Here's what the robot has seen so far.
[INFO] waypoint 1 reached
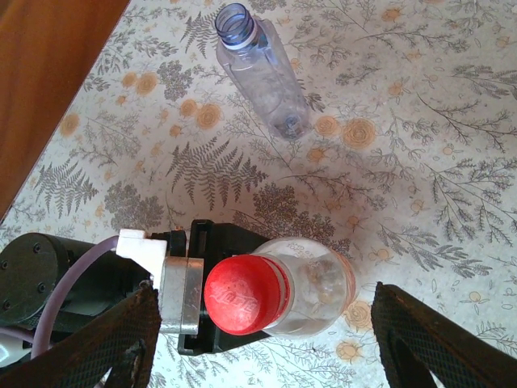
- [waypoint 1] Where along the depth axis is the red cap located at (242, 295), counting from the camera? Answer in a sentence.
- That's 12.0 cm.
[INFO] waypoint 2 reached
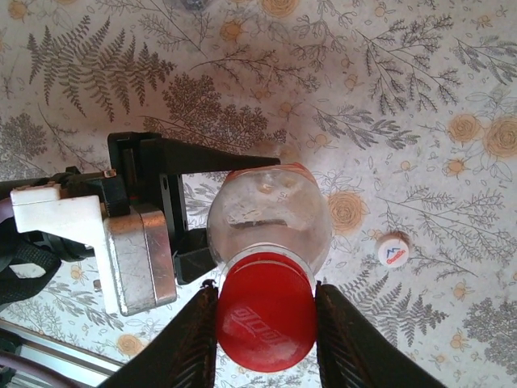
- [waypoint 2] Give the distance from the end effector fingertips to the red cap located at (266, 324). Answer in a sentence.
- The fingertips are 1.2 cm from the red cap located at (266, 324).
